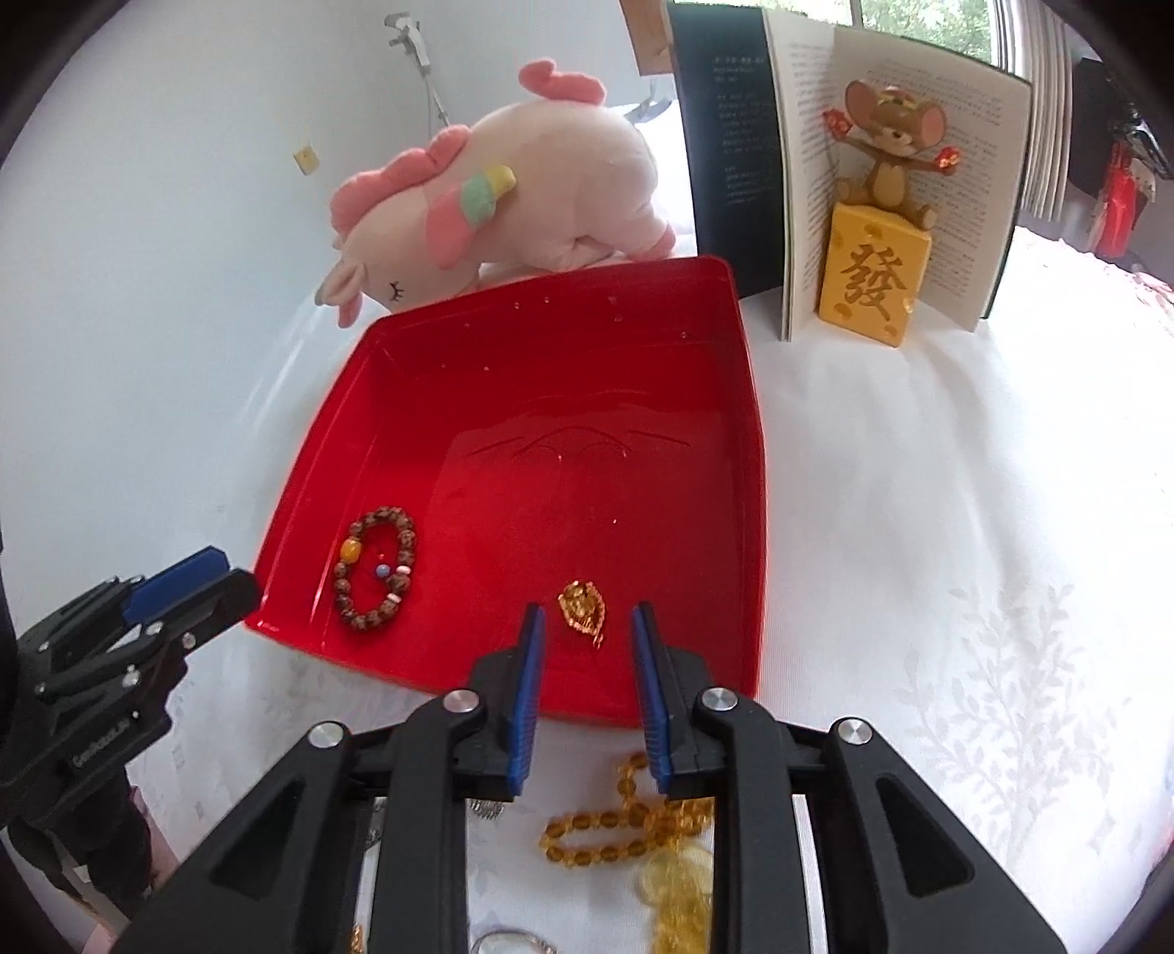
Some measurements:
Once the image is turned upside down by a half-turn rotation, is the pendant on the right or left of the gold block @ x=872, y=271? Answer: right
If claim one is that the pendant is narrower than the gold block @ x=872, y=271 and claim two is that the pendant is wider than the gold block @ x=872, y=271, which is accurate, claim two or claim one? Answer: claim one
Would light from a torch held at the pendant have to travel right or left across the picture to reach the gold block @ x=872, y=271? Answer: right
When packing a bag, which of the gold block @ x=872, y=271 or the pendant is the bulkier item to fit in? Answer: the gold block
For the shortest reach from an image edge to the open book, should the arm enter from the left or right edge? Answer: right
